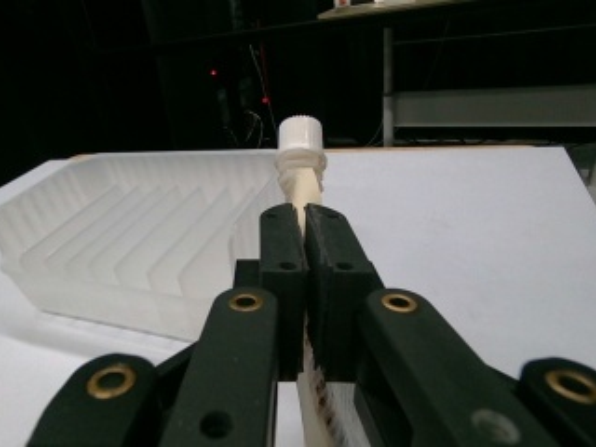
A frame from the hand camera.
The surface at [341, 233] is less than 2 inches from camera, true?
No.
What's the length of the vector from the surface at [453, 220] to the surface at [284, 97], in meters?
1.932
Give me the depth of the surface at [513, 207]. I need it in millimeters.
387
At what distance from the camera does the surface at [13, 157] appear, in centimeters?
123.1
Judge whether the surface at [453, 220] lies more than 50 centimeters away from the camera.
No.
